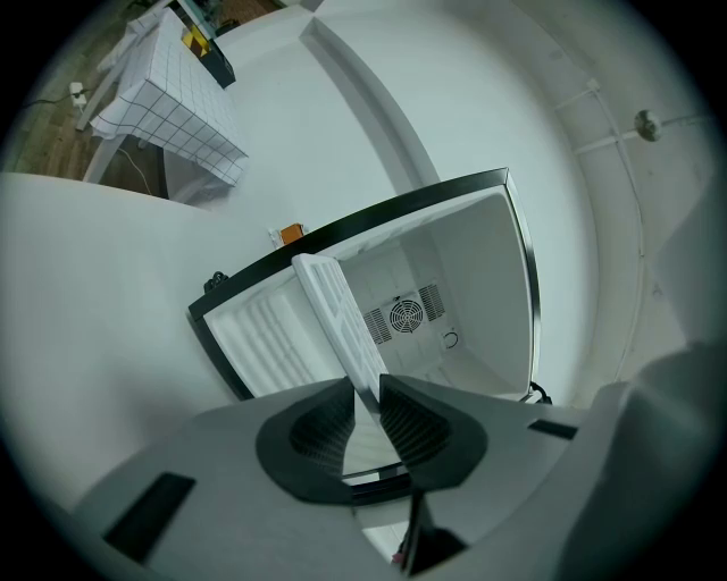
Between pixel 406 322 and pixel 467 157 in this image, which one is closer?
pixel 406 322

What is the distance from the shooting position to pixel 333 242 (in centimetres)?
16.6

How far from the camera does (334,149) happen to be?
69.3 cm

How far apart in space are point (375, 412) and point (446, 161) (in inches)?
37.42

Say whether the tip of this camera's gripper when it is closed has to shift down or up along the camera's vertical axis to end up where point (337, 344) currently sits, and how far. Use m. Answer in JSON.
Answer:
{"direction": "up", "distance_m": 0.023}

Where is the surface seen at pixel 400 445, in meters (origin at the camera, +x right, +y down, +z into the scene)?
(0.022, 0.093, 0.082)

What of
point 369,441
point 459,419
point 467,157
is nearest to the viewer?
point 459,419

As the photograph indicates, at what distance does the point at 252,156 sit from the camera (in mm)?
657

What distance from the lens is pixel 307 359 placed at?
370mm

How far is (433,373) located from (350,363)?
1.336 feet

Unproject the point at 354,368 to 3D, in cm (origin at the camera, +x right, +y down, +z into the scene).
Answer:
(-0.5, 4.7, 9.9)

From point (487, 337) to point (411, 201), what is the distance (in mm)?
334

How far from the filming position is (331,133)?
0.68 m

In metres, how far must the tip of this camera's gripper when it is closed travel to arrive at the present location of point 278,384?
0.23

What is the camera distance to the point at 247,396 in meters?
0.20

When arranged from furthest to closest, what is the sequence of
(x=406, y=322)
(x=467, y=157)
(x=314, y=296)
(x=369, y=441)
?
1. (x=467, y=157)
2. (x=406, y=322)
3. (x=369, y=441)
4. (x=314, y=296)

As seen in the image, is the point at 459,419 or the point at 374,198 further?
the point at 374,198

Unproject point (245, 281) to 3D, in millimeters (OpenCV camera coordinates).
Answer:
(-128, -11, 166)

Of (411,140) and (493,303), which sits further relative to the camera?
(411,140)

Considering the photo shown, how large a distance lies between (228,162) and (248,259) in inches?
19.35

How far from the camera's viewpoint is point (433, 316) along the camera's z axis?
415mm

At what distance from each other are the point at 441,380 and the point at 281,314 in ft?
1.34

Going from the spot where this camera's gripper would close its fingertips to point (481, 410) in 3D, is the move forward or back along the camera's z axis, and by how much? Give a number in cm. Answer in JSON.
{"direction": "back", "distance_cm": 5.9}

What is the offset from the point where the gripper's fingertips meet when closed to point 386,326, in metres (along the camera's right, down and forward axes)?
(0.048, 0.031, 0.302)

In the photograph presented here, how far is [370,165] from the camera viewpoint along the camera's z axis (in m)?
0.72

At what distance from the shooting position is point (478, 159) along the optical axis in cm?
64.4

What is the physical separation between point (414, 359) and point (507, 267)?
0.32m
